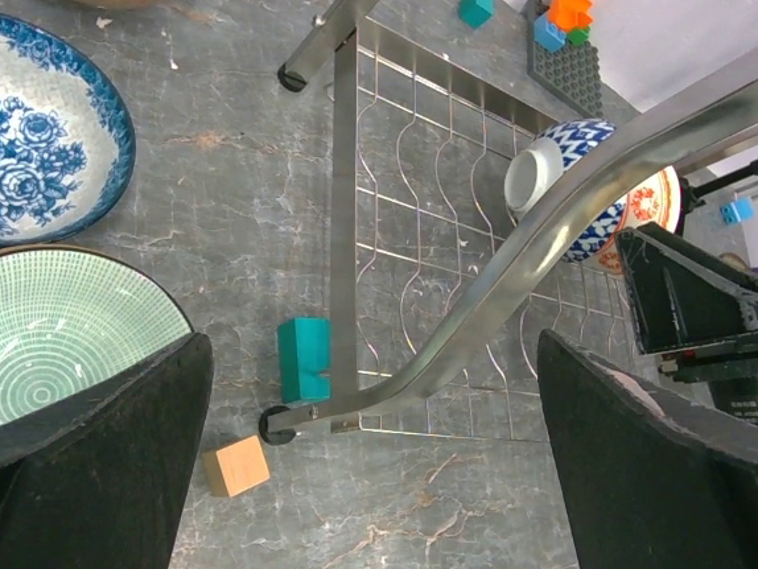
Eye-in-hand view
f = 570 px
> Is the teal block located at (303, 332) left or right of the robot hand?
left
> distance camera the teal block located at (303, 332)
~35.1 cm
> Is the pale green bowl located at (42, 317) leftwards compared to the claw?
yes
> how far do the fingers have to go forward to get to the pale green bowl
~6.9 cm
